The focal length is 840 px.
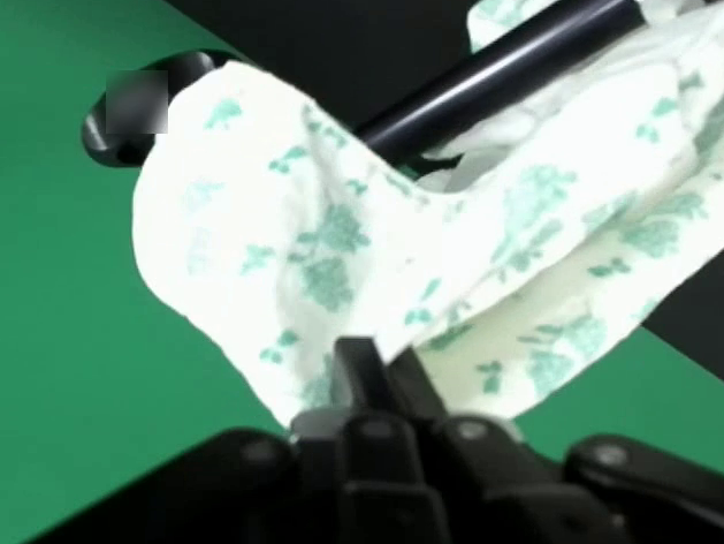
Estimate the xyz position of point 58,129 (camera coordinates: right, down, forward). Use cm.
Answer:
(-23.1, -10.9, 62.2)

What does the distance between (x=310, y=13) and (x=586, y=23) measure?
1.141 feet

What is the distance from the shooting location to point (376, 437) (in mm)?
126

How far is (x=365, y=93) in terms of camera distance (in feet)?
1.755

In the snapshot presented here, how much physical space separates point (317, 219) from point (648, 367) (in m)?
0.449

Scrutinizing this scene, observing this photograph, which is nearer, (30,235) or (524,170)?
(524,170)

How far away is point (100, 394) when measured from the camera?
521 mm

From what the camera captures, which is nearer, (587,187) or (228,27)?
(587,187)

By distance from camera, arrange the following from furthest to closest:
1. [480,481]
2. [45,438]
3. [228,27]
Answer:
1. [228,27]
2. [45,438]
3. [480,481]

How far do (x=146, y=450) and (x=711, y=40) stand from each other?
0.407 meters

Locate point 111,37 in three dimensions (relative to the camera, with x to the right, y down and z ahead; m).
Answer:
(-0.204, -0.192, 0.672)

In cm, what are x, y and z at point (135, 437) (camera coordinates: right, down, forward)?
(-14.1, 10.4, 51.1)

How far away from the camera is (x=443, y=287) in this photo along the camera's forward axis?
0.180m

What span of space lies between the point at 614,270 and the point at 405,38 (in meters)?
0.333

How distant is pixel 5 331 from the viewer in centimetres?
53.2

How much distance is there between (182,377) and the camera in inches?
21.17

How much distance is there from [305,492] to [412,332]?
62mm

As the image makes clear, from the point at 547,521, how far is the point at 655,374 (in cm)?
50.2

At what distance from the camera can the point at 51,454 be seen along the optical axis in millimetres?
494

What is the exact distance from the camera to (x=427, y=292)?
0.180m

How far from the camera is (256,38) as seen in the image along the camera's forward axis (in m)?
0.543

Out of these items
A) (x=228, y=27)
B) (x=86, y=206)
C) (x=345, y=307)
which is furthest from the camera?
(x=86, y=206)

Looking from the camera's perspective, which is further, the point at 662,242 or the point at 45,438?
the point at 45,438
